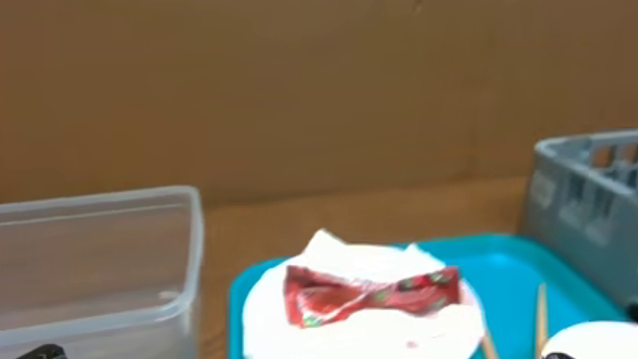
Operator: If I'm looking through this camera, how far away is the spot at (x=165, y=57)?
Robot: approximately 55.5 cm
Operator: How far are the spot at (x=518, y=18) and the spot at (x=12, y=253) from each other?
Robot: approximately 60.5 cm
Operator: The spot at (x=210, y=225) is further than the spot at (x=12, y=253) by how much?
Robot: approximately 15.8 cm
